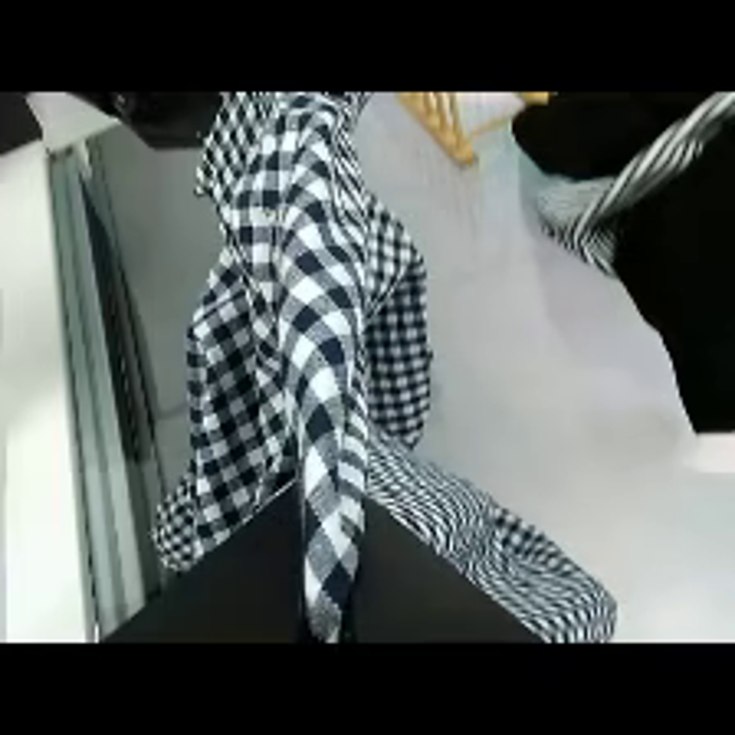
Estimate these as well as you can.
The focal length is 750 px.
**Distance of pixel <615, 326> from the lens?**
62.6 centimeters

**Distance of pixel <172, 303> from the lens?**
81.7 centimeters

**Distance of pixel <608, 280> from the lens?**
66.0 centimeters

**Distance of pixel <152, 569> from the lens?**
59.1 centimeters

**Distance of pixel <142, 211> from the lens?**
96.2 centimeters

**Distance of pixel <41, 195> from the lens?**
104.4 centimeters

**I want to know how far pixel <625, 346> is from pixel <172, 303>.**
46.1 centimeters

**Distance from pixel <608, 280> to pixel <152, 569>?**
45.8 centimeters

